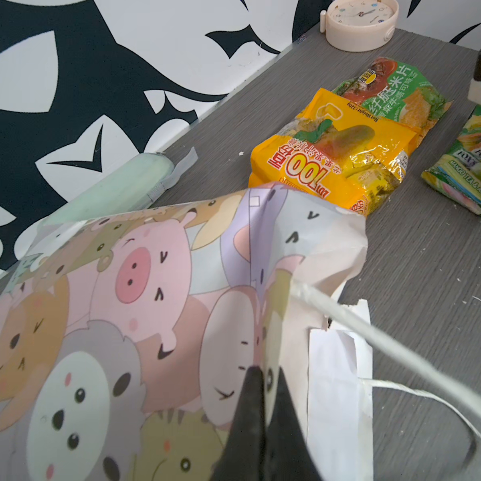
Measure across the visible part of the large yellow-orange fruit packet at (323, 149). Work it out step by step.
Real size ≈ 15.0 cm
Endpoints: (276, 134), (404, 175)
Size in pixels = √((404 - 276)² + (175 - 134)²) = 134 px
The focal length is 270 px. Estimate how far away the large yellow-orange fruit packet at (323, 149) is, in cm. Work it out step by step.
Depth = focal length × real size / size in pixels = 270 × 15.0 / 134 = 30.2 cm
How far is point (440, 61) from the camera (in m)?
0.444
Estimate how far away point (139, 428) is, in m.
0.118
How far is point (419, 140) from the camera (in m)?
0.354
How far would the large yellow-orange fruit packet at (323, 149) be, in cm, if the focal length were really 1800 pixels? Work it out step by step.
Depth = focal length × real size / size in pixels = 1800 × 15.0 / 134 = 201.5 cm
